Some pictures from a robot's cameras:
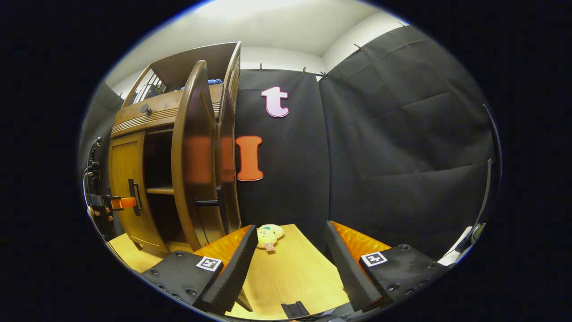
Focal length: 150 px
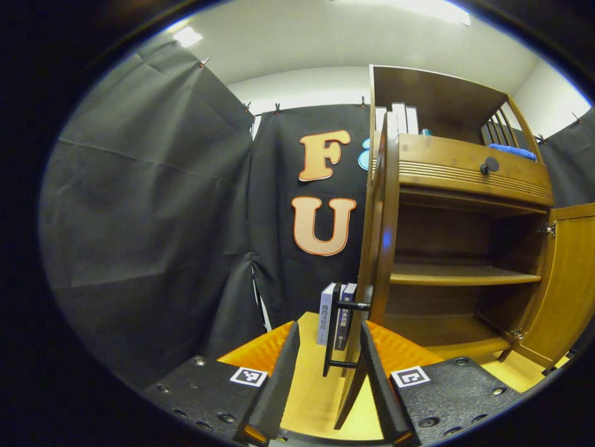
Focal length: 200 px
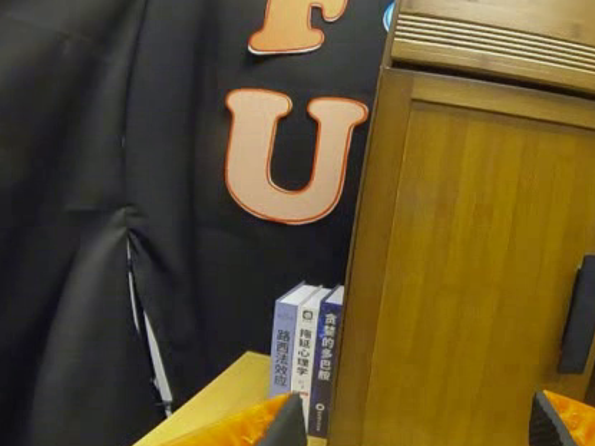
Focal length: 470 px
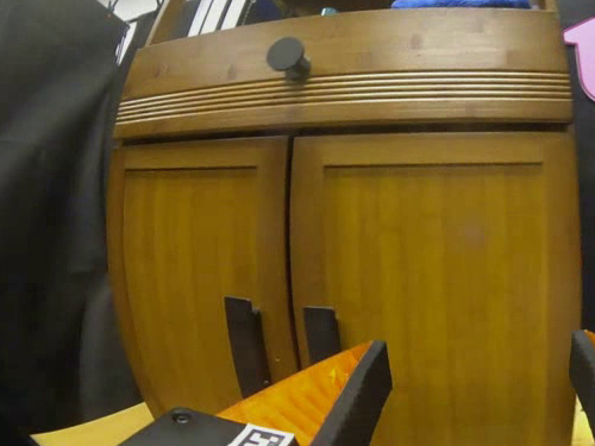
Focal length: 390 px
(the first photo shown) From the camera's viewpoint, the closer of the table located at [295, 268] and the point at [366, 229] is the table located at [295, 268].
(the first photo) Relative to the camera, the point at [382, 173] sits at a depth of 25 in.
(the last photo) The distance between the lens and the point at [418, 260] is 13 in.
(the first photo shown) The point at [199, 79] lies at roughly 5 in from the camera.
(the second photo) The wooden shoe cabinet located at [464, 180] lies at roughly 13 in from the camera.
